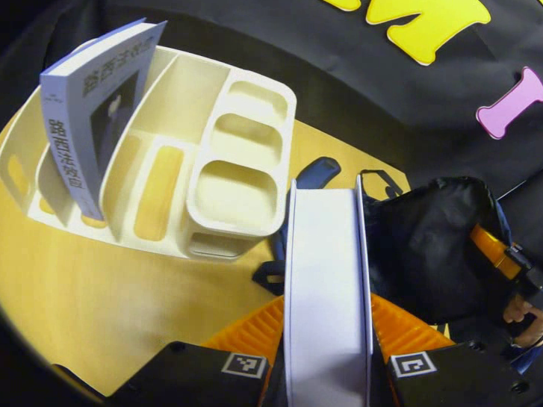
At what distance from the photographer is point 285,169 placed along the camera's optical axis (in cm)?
27.4

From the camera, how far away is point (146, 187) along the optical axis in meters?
0.348

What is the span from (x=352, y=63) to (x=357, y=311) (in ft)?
1.813

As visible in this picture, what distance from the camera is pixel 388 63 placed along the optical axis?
0.413 metres

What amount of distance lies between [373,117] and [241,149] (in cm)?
45.8

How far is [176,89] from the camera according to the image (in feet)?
0.961

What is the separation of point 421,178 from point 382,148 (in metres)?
0.229

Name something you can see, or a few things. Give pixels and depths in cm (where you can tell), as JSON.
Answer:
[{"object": "dark cover panel", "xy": [93, 112]}, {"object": "white-covered book", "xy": [327, 299], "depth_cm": 10.0}, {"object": "dark blue fabric schoolbag", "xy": [429, 246], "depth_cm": 33.5}]

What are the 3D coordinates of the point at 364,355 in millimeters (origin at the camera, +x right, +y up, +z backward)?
(36, -77, -79)

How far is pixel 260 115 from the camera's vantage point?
290 millimetres

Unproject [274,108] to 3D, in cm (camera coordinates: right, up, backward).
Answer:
(-0.2, 14.4, -30.0)

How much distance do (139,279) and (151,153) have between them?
0.229 m

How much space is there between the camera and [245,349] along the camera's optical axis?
0.273ft

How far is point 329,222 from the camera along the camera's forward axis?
0.395 feet

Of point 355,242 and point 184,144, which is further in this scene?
point 184,144

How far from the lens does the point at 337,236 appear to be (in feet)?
0.379

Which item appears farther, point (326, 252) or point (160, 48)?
point (160, 48)

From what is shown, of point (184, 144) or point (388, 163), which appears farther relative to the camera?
point (388, 163)
